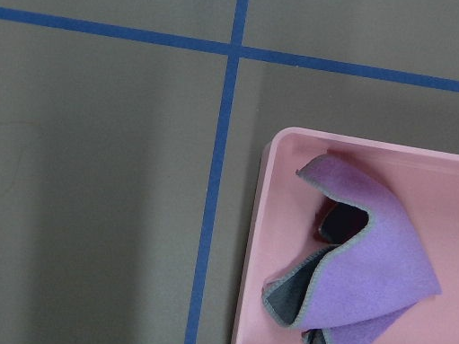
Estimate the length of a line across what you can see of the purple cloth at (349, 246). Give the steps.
Physical span ~ 14.3 cm
Opposite edges: (266, 309), (402, 206)
Span in the image = sqrt((402 - 266)**2 + (309 - 206)**2) = 171 px
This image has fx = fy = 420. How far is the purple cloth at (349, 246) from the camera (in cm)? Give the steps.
Distance from the camera = focal length * physical span / span in the image = 420 * 14.3 / 171 = 35.1 cm
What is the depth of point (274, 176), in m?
0.367
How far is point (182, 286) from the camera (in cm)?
36.6
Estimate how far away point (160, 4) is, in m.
0.363
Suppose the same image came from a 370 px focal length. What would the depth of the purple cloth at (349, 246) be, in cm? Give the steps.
Distance from the camera = focal length * physical span / span in the image = 370 * 14.3 / 171 = 30.9 cm
